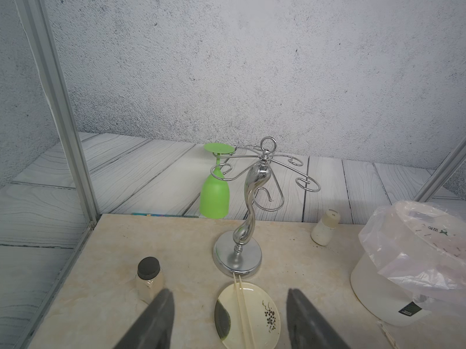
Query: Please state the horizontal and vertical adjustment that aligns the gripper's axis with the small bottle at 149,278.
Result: 5.9 inches left / 9.5 inches down
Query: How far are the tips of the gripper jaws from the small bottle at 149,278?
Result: Around 13.9 inches
